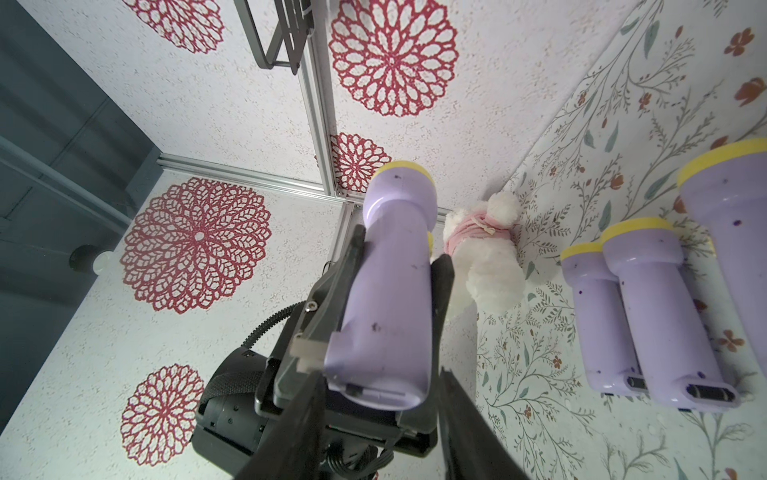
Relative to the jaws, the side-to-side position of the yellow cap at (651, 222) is 8 in right.
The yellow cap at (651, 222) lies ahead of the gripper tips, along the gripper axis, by 5 in.
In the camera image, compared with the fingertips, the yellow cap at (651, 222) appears higher.
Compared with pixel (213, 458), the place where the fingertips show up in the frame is higher.
